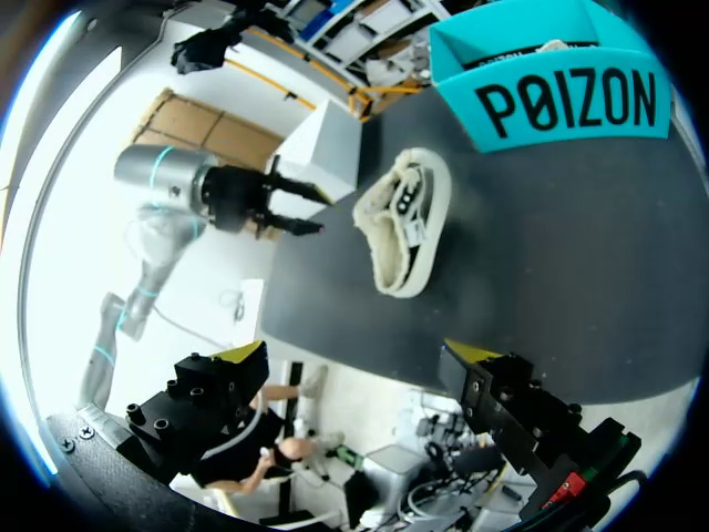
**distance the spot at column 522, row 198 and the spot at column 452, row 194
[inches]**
4.8in.

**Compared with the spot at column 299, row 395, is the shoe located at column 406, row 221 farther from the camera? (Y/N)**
N.

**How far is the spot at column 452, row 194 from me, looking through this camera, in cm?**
35.4cm.

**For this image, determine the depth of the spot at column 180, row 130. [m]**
1.095m.

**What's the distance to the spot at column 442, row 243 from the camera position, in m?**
0.345m.

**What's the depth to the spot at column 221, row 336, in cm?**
136.2cm.

